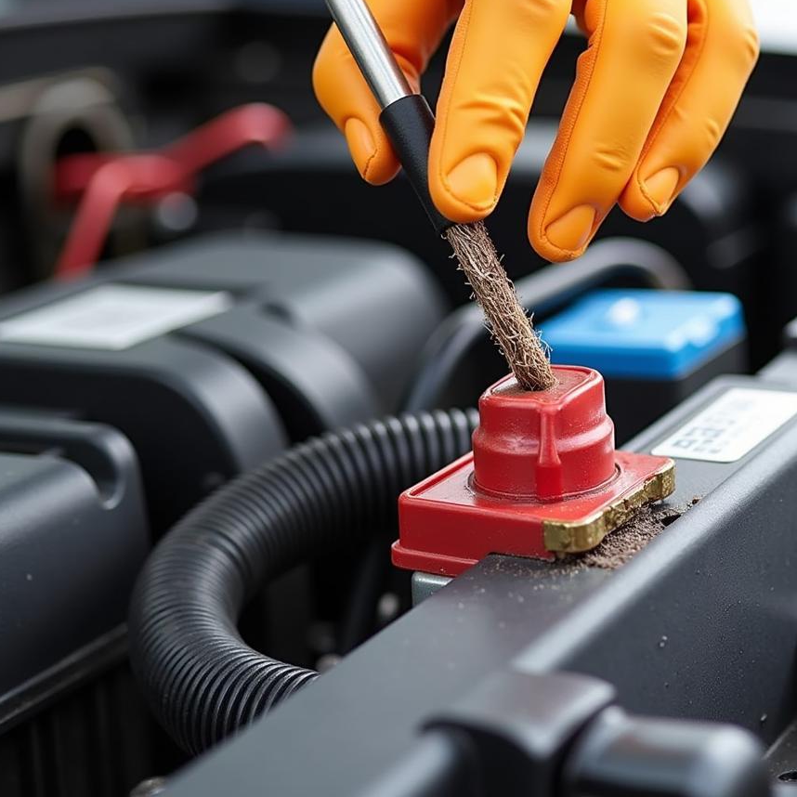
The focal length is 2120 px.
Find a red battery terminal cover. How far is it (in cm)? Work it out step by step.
Position in the image: (529, 481)
Opposite edges: (394, 546), (666, 458)
Size in the image = √((666 - 394)² + (546 - 458)²) = 286 px
True size ≈ 8.3 cm
Depth = focal length × true size / size in the image = 2120 × 8.3 / 286 = 61.5 cm
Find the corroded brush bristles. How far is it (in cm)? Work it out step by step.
Position in the image: (502, 307)
Opposite edges: (462, 227), (543, 390)
Size in the image = √((543 - 462)² + (390 - 227)²) = 182 px
True size ≈ 5.4 cm
Depth = focal length × true size / size in the image = 2120 × 5.4 / 182 = 62.9 cm
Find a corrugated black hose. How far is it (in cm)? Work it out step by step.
Position in the image: (258, 553)
Opposite edges: (148, 699), (452, 410)
Size in the image = √((452 - 148)² + (699 - 410)²) = 419 px
True size ≈ 14.0 cm
Depth = focal length × true size / size in the image = 2120 × 14.0 / 419 = 70.8 cm
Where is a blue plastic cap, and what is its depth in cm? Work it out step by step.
Position in the image: (644, 331)
Opposite edges: (543, 338), (743, 325)
Size in the image = √((743 - 543)² + (338 - 325)²) = 200 px
True size ≈ 7.9 cm
Depth = focal length × true size / size in the image = 2120 × 7.9 / 200 = 83.7 cm
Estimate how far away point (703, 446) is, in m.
0.68
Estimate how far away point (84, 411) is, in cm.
79.7
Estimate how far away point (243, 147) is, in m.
1.23
